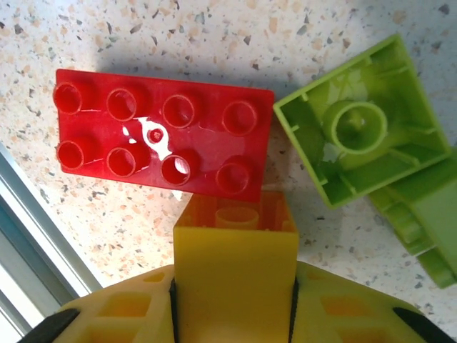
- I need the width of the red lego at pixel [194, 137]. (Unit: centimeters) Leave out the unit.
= 3.0
